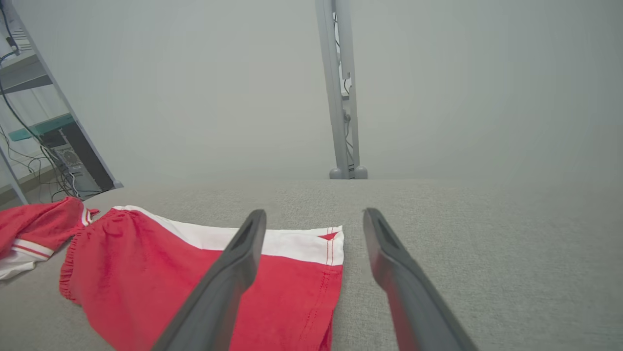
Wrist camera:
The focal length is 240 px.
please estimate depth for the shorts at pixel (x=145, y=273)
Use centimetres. 23.3 cm
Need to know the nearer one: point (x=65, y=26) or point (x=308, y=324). Point (x=308, y=324)
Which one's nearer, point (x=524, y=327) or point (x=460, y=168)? Point (x=524, y=327)
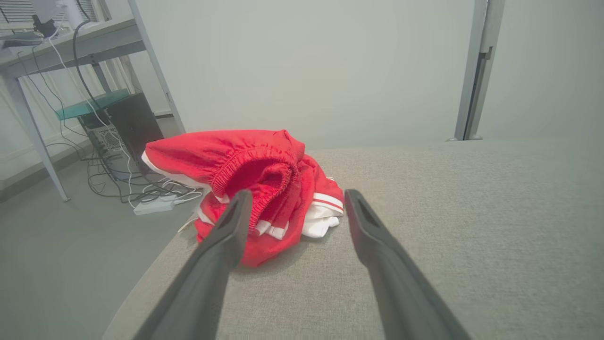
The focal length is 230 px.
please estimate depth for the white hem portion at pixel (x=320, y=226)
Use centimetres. 27.6 cm
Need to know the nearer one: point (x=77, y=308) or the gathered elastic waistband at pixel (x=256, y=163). The gathered elastic waistband at pixel (x=256, y=163)
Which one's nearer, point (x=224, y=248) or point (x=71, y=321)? Point (x=224, y=248)
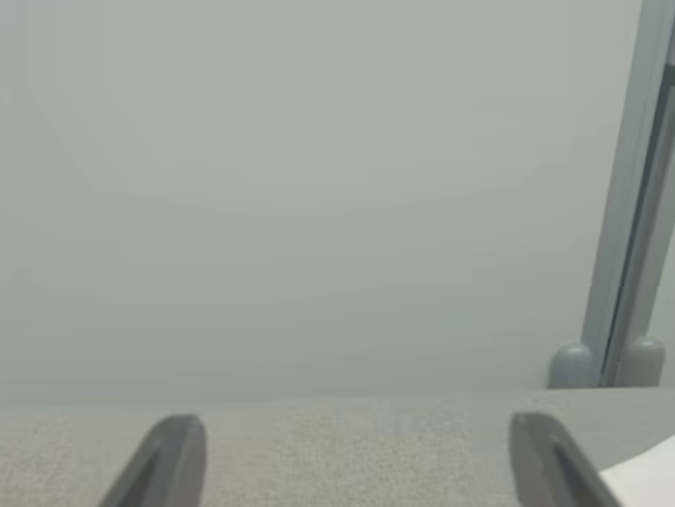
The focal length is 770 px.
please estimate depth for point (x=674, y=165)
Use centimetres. 67.6 cm
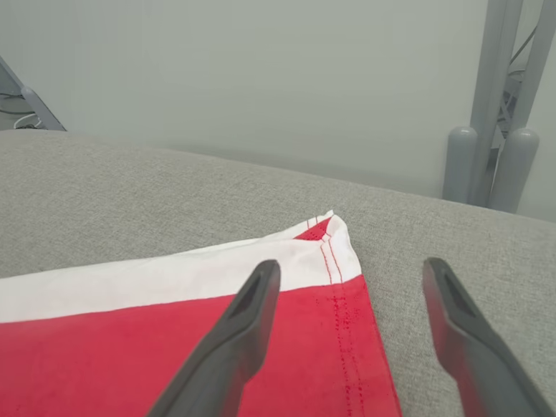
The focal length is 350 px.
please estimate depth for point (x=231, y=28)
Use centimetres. 52.5 cm
